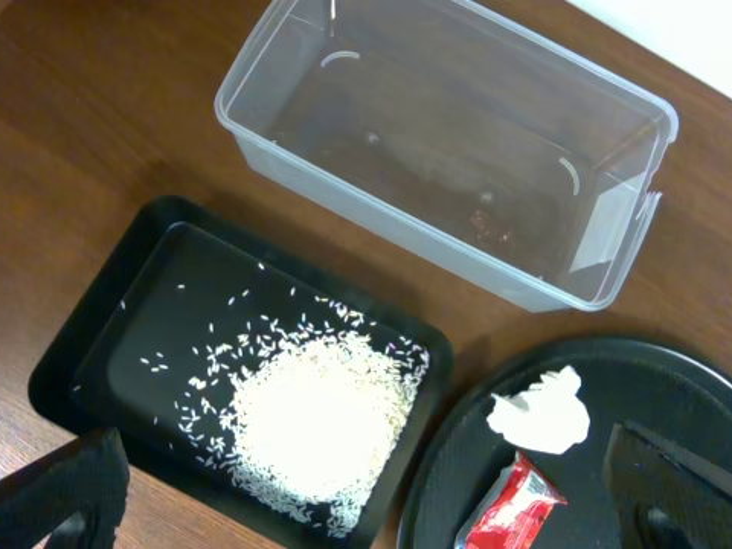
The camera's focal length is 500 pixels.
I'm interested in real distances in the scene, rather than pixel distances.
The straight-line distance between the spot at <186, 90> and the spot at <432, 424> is 0.368 meters.
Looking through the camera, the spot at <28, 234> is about 0.412 meters away.
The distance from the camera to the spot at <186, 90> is 0.455 meters.
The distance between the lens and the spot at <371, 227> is 0.424 meters.
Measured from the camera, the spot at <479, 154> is 0.465 meters away.
